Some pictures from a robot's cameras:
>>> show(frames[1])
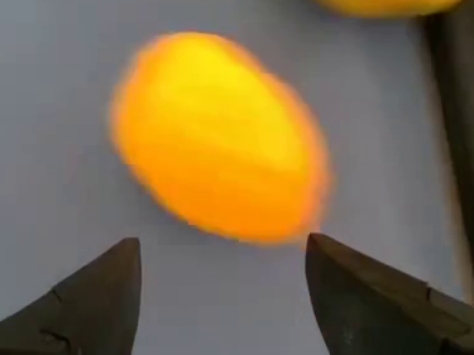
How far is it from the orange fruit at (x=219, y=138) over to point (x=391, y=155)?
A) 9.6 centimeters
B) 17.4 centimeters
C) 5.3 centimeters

A

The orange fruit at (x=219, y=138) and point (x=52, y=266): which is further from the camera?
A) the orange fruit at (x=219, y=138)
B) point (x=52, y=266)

B

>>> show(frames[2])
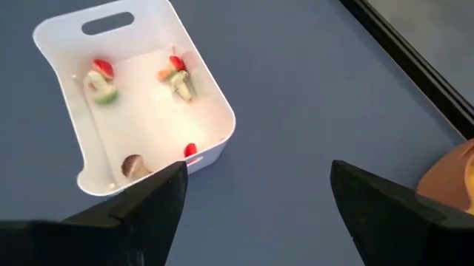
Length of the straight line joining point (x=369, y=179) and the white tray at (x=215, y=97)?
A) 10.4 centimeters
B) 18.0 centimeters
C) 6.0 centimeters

B

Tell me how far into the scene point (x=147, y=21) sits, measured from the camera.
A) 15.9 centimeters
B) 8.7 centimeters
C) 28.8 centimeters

C

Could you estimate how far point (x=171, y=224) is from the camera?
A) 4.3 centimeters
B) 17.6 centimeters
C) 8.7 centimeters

C

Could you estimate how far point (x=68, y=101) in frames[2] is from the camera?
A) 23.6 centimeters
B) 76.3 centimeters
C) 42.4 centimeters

A

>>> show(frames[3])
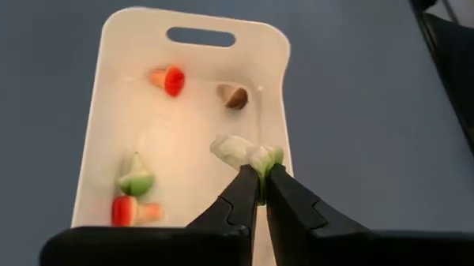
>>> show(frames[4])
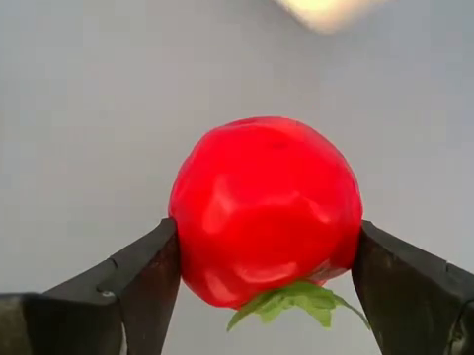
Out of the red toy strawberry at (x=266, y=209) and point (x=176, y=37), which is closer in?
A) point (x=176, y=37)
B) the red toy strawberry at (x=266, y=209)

B

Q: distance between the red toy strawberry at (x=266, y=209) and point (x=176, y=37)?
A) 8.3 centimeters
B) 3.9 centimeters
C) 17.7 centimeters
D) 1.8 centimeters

C

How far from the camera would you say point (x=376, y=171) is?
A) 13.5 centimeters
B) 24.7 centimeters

B

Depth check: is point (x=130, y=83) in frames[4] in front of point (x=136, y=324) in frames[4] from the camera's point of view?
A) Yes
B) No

B

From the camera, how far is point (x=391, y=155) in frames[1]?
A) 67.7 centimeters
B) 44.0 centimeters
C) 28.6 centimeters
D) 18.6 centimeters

D

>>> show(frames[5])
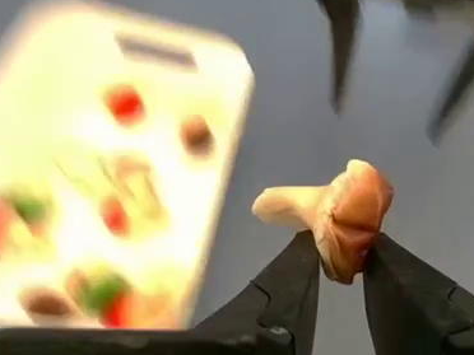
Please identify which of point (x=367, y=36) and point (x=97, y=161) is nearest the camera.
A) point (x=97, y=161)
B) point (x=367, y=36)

A

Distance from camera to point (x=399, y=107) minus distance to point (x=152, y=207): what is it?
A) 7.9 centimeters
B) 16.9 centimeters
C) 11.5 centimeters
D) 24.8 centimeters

A

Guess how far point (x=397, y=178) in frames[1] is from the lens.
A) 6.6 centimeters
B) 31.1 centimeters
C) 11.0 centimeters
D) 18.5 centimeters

D

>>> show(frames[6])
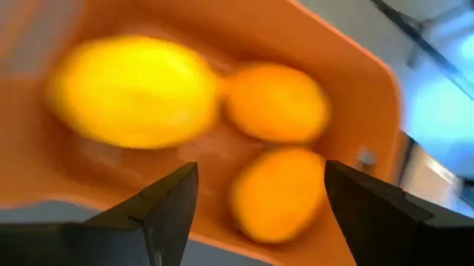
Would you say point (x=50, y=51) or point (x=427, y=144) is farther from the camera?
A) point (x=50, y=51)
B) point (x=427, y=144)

B

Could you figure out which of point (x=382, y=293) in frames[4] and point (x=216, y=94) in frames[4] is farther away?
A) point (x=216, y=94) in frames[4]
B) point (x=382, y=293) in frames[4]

A

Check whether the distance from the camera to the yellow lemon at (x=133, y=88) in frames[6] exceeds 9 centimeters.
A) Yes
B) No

A

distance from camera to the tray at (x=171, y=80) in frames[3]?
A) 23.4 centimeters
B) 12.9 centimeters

A

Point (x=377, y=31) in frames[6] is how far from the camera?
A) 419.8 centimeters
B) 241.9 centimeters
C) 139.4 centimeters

C

